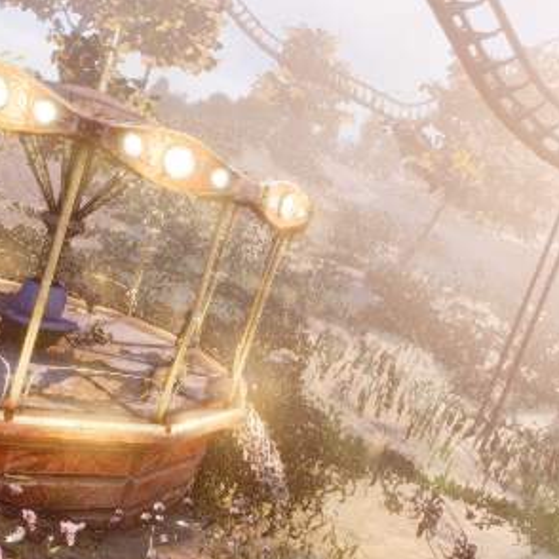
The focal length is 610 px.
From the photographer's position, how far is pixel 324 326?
25.6 metres

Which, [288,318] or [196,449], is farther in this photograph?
[288,318]

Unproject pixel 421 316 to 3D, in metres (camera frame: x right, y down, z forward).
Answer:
(7.69, 2.10, 32.11)

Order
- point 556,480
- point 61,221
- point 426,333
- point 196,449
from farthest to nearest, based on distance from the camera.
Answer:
point 426,333, point 556,480, point 196,449, point 61,221

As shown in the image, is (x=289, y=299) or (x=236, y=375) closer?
(x=236, y=375)

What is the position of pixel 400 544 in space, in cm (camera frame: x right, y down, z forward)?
(217, 475, 1032)

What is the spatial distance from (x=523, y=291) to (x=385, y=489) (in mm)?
39607

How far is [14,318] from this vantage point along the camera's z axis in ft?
33.4

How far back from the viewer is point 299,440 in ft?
44.6

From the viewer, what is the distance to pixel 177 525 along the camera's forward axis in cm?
945

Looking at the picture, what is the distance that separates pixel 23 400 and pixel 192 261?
20471mm

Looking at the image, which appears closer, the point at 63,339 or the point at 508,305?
the point at 63,339

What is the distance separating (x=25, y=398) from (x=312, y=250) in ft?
109

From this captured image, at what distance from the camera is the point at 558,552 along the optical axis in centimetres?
1185

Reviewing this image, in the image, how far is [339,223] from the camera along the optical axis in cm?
4939

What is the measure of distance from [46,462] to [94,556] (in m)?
1.39

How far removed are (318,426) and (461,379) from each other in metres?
12.9

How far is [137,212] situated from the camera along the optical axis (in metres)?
32.6

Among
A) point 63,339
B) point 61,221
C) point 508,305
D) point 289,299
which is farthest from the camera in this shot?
point 508,305

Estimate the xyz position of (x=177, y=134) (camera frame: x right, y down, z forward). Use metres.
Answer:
(-1.16, -1.66, 7.42)

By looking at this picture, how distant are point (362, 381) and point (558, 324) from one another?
87.6 ft

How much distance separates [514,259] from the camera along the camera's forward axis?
5723 centimetres

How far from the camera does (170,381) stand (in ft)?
27.9
